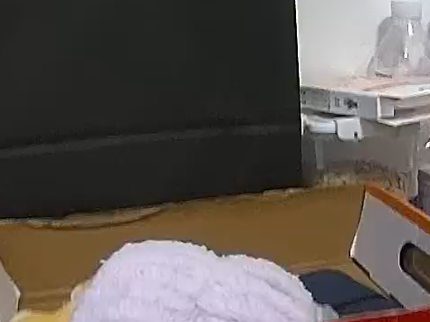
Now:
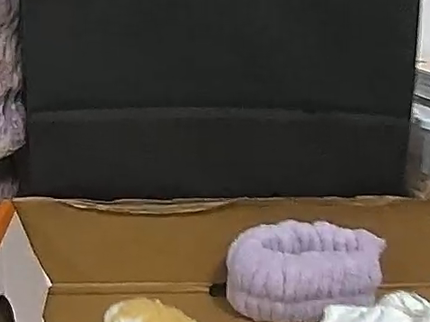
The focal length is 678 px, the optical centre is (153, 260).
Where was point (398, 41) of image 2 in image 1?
[282, 62]
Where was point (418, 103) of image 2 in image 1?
[306, 113]
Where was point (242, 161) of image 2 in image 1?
[166, 175]
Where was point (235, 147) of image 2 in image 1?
[160, 164]
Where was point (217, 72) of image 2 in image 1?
[139, 105]
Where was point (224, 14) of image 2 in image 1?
[139, 58]
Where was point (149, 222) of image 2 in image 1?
[96, 232]
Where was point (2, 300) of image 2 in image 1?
out of view
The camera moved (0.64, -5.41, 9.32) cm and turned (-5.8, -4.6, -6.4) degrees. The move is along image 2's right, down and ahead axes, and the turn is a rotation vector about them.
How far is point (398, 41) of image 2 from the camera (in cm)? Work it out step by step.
In image 1: (282, 62)
Lens distortion: too large to triangulate
Estimated depth ~ 39.8 cm
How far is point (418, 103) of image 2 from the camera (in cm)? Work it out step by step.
In image 1: (306, 113)
Lens distortion: too large to triangulate
Estimated depth ~ 45.4 cm
